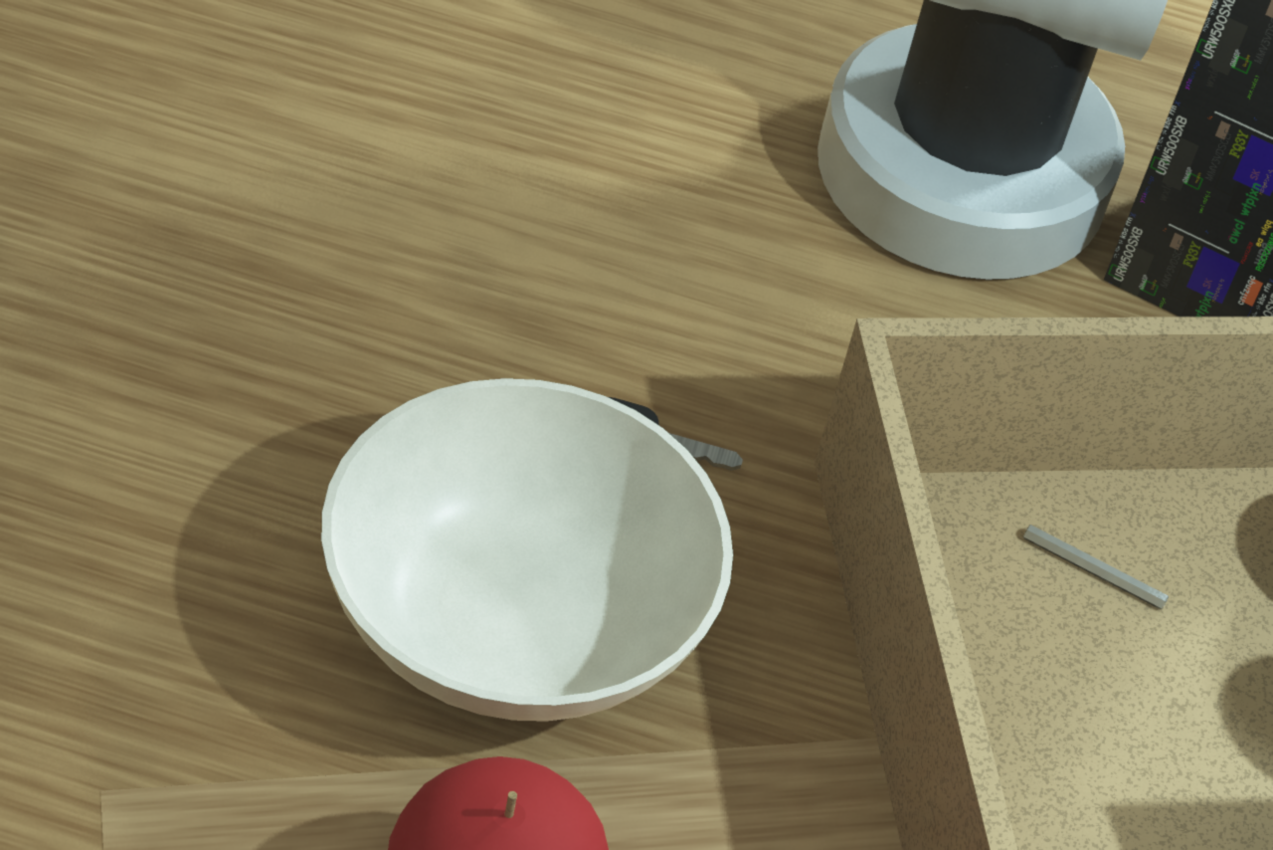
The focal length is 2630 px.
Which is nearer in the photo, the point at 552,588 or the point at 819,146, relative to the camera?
the point at 552,588

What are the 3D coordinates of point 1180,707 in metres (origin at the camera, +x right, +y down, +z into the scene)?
(0.181, 0.094, 0.878)

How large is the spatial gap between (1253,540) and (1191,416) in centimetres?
5.0

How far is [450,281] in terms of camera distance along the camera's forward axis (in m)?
0.963

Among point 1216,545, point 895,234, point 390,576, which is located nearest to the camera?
point 390,576

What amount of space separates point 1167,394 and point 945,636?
0.170 m

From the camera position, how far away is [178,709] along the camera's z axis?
0.826m

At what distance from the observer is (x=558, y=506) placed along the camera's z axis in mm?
888

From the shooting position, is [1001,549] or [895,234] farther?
[895,234]

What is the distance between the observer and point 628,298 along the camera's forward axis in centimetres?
97.0

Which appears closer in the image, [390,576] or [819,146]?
[390,576]

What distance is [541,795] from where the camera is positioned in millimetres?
753

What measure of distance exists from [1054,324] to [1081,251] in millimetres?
143

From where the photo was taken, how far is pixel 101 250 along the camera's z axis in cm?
94.9

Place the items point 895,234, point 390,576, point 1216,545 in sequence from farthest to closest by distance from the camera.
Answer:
point 895,234, point 1216,545, point 390,576

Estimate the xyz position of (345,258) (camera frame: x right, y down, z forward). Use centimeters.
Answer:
(-10.6, -6.1, 96.3)

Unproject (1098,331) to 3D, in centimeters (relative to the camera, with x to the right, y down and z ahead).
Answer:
(15.5, -3.1, 88.5)

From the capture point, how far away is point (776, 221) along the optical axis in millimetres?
1007

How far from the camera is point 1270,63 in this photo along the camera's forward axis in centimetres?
91.0

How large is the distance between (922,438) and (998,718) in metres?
0.106

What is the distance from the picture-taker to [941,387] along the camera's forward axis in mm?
894

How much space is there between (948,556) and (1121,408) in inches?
3.18

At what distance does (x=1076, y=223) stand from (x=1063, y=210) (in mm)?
10
